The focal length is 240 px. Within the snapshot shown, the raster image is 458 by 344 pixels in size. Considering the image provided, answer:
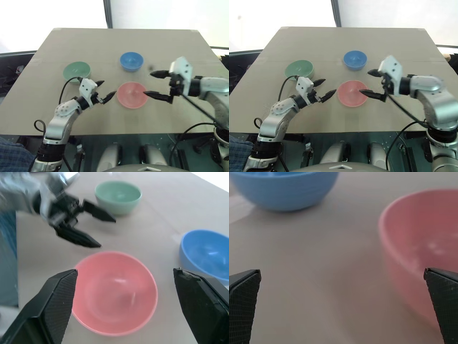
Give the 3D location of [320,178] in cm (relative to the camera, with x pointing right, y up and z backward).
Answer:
(-2.4, 8.3, -25.2)

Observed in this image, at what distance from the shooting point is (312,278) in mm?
203

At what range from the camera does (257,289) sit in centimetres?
9.6

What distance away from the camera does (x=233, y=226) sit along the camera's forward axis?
0.26 metres

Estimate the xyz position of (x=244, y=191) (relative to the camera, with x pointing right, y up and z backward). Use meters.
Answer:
(-0.108, 0.073, -0.256)

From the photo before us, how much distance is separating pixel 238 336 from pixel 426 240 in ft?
0.63

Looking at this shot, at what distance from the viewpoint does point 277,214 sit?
28.4 cm

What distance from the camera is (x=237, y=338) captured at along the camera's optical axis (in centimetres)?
7.3

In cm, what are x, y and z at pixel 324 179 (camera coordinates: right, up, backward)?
(-2.1, 8.4, -25.6)

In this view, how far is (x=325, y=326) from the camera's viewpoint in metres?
0.17

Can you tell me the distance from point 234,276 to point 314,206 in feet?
0.74

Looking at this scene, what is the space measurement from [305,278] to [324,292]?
23 mm

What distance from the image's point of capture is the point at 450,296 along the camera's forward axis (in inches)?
3.46

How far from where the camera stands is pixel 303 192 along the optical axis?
25.6 centimetres

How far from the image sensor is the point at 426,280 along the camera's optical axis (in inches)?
4.21
